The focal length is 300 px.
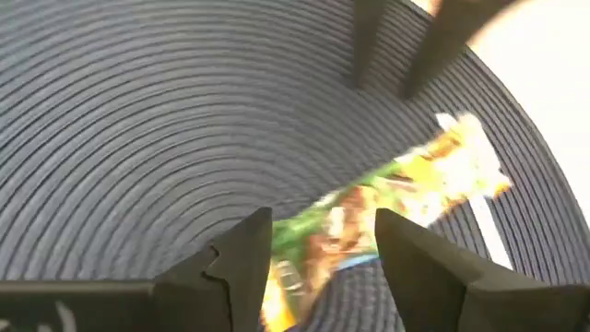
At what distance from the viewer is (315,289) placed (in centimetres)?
12.7

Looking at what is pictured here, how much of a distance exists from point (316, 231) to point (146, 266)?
0.229ft

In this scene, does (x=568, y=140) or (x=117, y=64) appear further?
(x=568, y=140)

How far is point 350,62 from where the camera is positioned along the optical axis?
0.164 metres

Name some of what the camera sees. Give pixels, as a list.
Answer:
- bar [369, 217]

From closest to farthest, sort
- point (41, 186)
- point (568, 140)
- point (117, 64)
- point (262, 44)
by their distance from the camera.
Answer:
point (41, 186)
point (117, 64)
point (262, 44)
point (568, 140)

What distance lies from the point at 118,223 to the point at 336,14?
0.154 meters

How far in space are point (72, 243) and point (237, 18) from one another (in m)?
0.127

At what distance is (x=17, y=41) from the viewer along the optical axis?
127 mm

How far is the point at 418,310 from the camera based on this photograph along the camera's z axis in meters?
0.076

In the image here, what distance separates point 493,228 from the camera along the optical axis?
0.153 m

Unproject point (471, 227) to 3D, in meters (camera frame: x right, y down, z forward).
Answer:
(0.090, 0.030, 0.152)

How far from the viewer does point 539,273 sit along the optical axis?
0.496 ft

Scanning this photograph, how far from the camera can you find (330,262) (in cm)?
13.1

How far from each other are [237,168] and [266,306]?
5.9 cm

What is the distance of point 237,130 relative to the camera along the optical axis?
0.451ft

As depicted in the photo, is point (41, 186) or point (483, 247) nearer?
point (41, 186)

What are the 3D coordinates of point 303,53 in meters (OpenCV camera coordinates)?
(0.005, -0.061, 0.159)
